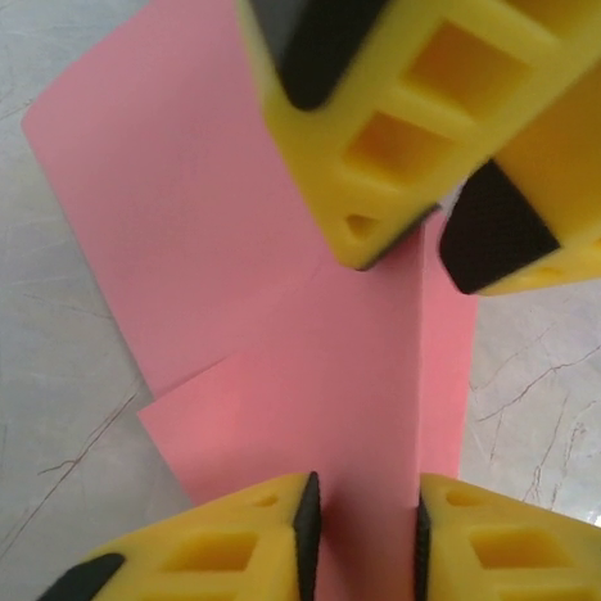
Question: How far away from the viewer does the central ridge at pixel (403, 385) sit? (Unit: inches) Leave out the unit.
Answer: 3.5

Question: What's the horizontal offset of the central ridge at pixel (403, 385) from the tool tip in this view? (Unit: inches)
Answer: 0.3 right

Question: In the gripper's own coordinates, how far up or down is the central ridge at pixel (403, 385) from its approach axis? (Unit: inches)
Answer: 0.8 up

